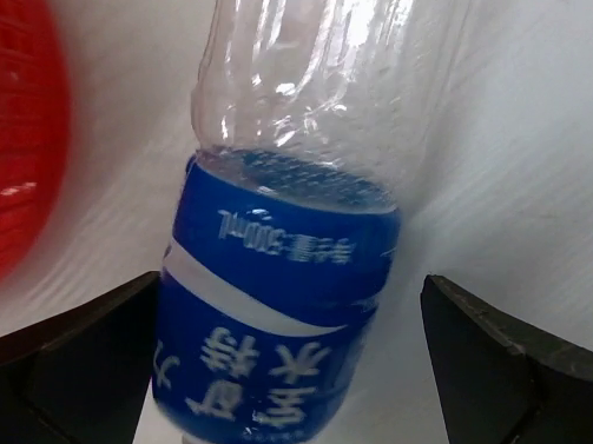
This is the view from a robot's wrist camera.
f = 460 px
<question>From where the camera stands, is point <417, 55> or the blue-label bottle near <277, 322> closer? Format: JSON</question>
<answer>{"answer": "blue-label bottle near <277, 322>"}</answer>
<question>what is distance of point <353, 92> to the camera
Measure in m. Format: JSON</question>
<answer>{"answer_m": 0.145}</answer>
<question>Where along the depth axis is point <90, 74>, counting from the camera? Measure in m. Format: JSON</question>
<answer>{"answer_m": 0.163}</answer>
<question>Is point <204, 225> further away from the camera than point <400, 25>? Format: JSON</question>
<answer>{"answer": false}</answer>
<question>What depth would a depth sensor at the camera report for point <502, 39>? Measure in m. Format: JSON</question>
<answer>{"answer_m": 0.139}</answer>
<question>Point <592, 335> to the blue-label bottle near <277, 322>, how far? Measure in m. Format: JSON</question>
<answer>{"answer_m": 0.112}</answer>
